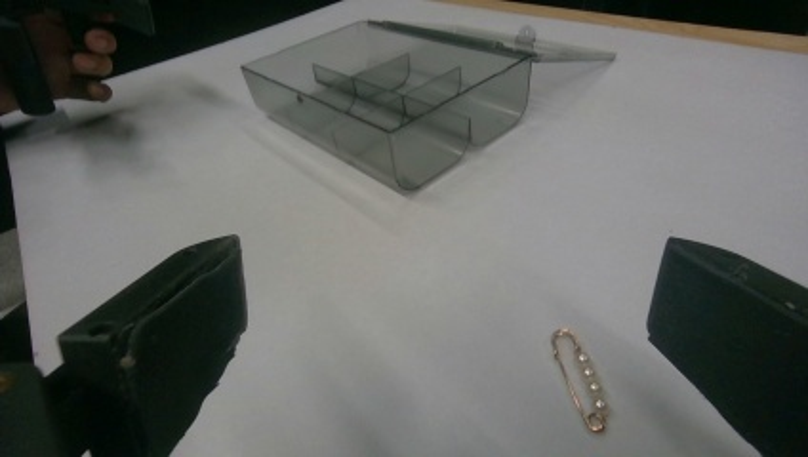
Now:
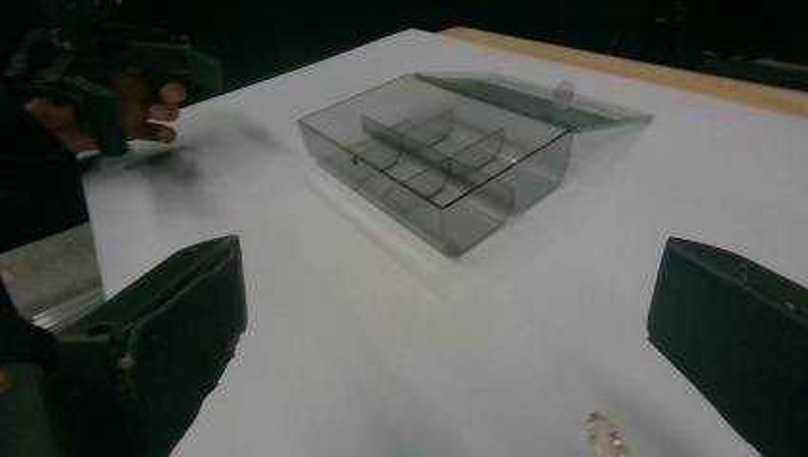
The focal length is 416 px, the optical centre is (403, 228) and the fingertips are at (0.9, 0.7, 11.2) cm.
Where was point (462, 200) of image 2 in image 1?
[412, 128]
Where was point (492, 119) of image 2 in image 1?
[448, 59]
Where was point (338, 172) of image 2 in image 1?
[287, 121]
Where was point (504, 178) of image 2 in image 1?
[460, 107]
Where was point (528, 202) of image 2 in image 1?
[488, 137]
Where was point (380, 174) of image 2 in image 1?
[327, 110]
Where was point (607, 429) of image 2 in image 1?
[571, 346]
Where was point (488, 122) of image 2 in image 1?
[445, 66]
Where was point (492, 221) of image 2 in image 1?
[449, 156]
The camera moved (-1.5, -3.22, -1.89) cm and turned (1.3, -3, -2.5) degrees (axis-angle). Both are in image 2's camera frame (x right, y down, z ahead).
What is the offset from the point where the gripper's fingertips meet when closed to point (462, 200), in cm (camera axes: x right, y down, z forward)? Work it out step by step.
Match in image 1: (412, 128)
Lens distortion: small
With the camera's turn undone = (412, 128) rotated by (-1.3, 3, 2.5) degrees = (438, 139)
Disparity in y = 139 - 200 = -61 px
Pixels from centre = 139 - 228 = -89 px
Depth = (focal length * move down - pixels from centre * move ahead) / disparity = (416 * (-3.22) - (-89) * (-1.89)) / (-61) = (-1339.52 - 168.21) / (-61) = -1507.73 / (-61) = 24.7 cm
Right of the camera = (x - centre x) * depth / focal length = (462 - 403) * 24.7 / 416 = 3.5 cm
Down from the camera = (y - centre y) * depth / focal length = (200 - 228) * 24.7 / 416 = -1.7 cm
Offset = (right, down, depth) - fingertips = (3.5, -1.7, 24.7) - (0.9, 0.7, 11.2) = (2.6, -2.4, 13.5) cm
Would the fingertips close on that exact spot? no
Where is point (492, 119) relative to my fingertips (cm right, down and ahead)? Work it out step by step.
Match in image 1: (448, 59)
Lens distortion: small
With the camera's turn undone = (448, 59) rotated by (-1.3, 3, 2.5) degrees = (477, 71)
Disparity in y = 71 - 119 = -48 px
Pixels from centre = 71 - 228 = -157 px
Depth = (focal length * move down - pixels from centre * move ahead) / disparity = (416 * (-3.22) - (-157) * (-1.89)) / (-48) = (-1339.52 - 296.73) / (-48) = -1636.25 / (-48) = 34.1 cm
Right of the camera = (x - centre x) * depth / focal length = (492 - 403) * 34.1 / 416 = 7.3 cm
Down from the camera = (y - centre y) * depth / focal length = (119 - 228) * 34.1 / 416 = -8.9 cm
Offset = (right, down, depth) - fingertips = (7.3, -8.9, 34.1) - (0.9, 0.7, 11.2) = (6.4, -9.6, 22.9) cm
Would the fingertips close on that exact spot? no
